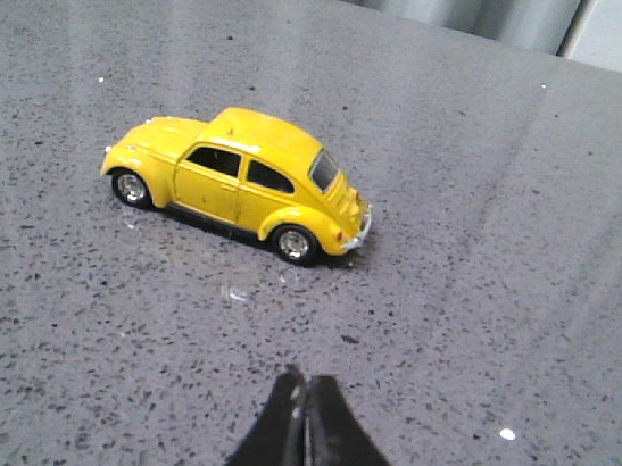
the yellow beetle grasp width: 2 in
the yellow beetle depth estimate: 8 in
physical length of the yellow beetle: 4 in
